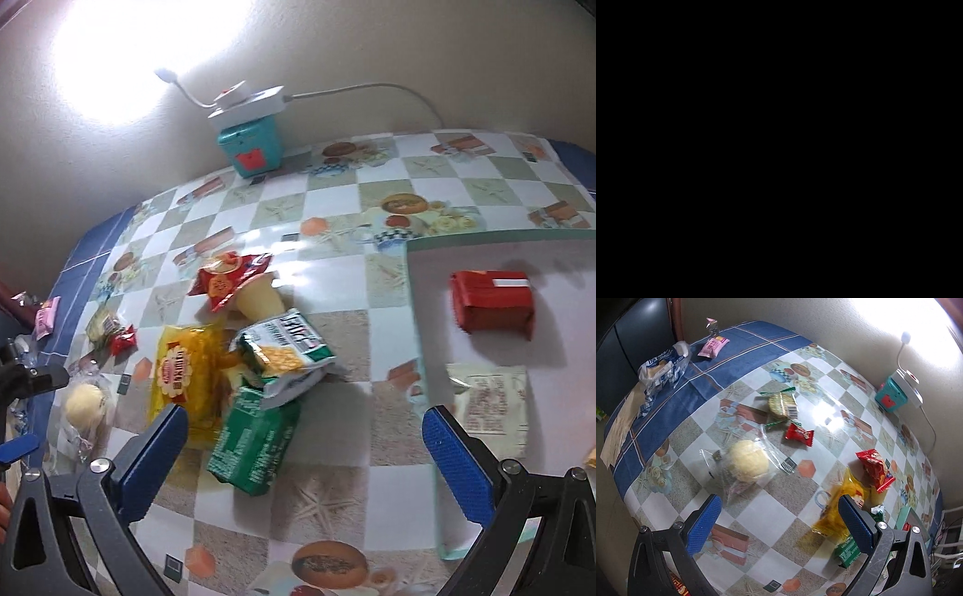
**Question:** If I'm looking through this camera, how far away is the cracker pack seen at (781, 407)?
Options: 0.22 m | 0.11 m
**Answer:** 0.22 m

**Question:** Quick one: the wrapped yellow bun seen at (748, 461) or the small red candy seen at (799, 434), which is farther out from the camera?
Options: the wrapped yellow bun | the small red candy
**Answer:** the small red candy

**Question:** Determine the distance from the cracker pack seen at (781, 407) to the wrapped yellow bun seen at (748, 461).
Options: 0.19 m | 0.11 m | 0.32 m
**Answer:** 0.11 m

